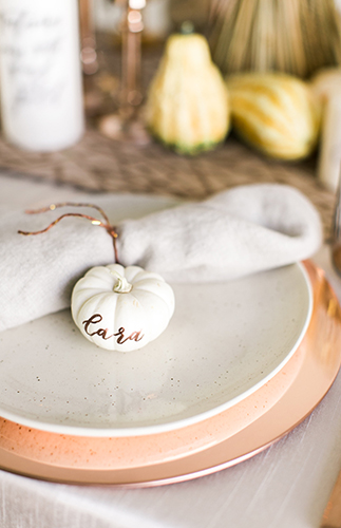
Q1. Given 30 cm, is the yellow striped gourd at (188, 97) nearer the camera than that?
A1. no

